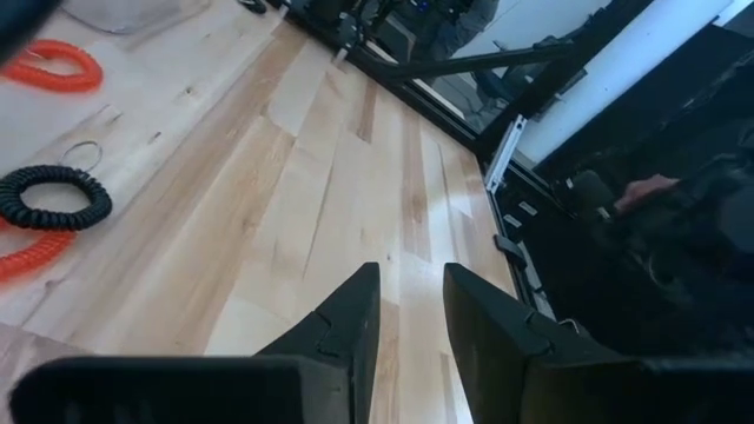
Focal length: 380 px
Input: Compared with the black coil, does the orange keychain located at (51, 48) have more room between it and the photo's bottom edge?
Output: yes
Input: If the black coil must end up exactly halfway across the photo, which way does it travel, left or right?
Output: right
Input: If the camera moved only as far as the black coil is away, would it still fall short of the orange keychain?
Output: yes
